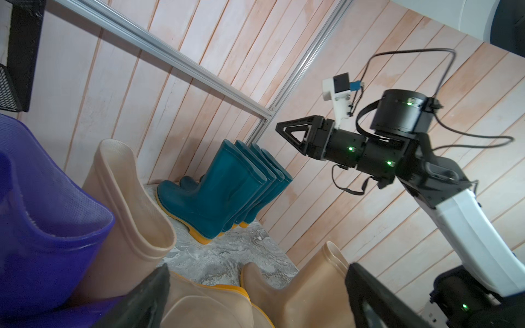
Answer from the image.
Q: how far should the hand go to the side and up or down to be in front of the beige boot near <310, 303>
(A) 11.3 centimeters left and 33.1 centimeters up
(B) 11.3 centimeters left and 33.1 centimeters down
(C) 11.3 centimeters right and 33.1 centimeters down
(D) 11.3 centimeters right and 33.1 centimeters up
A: C
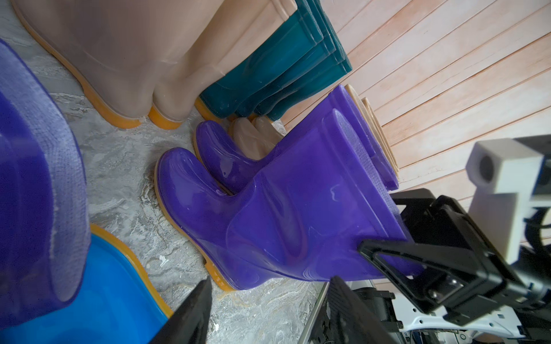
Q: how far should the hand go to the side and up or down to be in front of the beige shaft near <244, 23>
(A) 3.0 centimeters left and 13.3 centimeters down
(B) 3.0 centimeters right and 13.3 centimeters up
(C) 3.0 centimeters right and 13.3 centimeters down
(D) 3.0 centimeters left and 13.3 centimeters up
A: D
